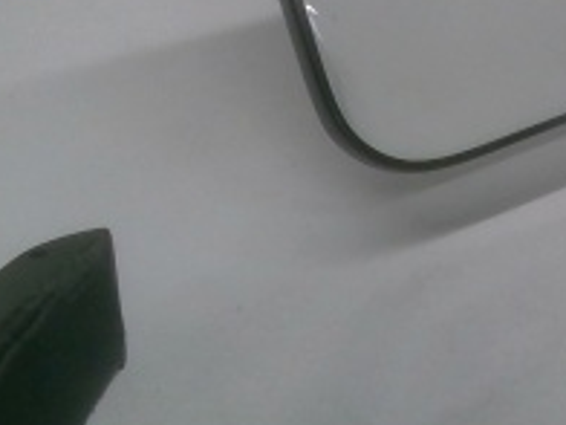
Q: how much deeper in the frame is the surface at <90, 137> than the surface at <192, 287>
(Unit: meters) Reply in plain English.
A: The surface at <90, 137> is more remote from the camera than the surface at <192, 287> by 0.058 m.
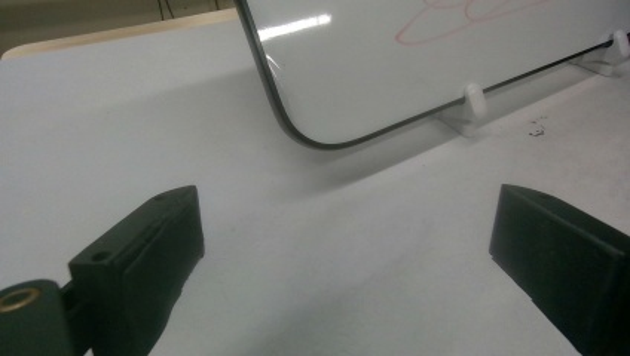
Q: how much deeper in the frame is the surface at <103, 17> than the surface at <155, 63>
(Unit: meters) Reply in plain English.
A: The surface at <103, 17> is more remote from the camera than the surface at <155, 63> by 1.086 m.
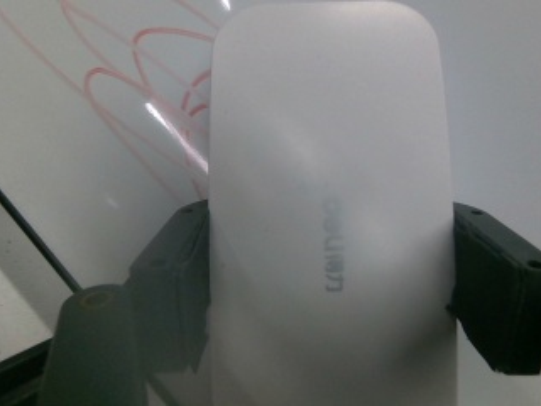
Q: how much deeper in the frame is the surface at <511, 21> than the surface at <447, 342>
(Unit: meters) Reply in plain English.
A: The surface at <511, 21> is more remote from the camera than the surface at <447, 342> by 0.037 m.
